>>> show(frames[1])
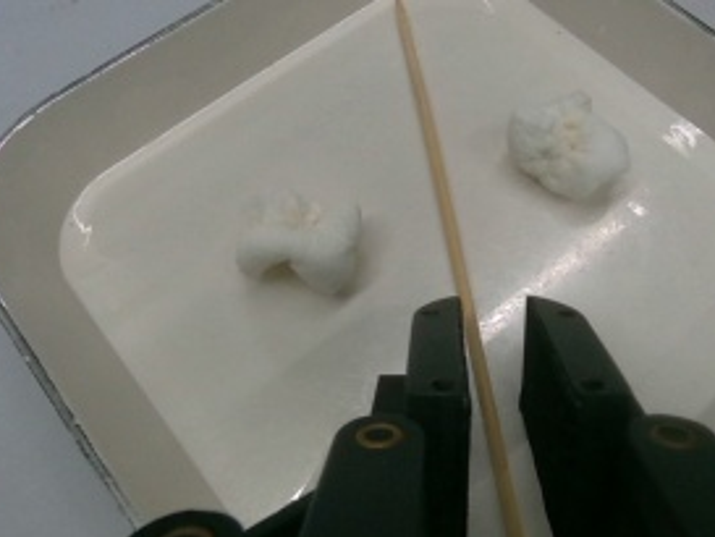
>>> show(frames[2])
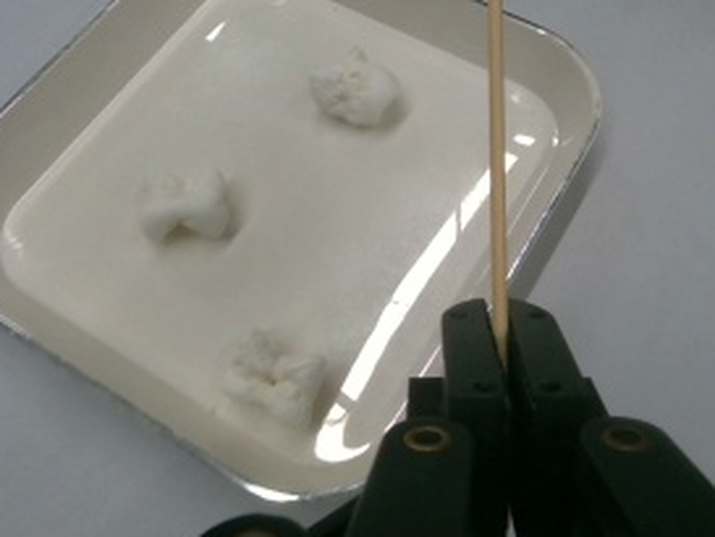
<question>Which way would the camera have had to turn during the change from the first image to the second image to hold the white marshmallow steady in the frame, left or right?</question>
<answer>left</answer>
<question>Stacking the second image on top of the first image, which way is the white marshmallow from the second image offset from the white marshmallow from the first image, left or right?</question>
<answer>left</answer>
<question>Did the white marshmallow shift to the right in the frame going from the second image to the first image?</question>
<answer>yes</answer>
